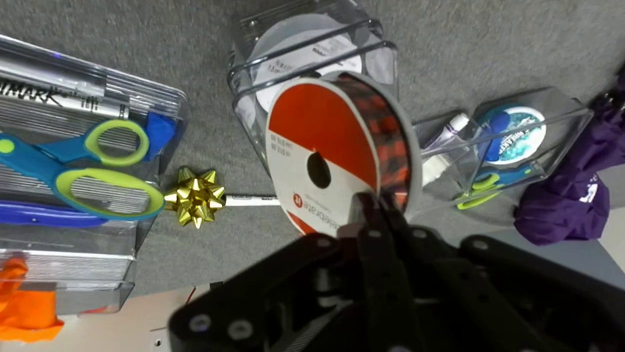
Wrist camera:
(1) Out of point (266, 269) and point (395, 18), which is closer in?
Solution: Point (266, 269) is closer to the camera.
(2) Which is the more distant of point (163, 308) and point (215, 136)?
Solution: It's point (163, 308).
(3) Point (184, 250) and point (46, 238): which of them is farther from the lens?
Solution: Point (184, 250) is further.
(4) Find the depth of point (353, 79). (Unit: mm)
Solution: Roughly 180 mm from the viewpoint.
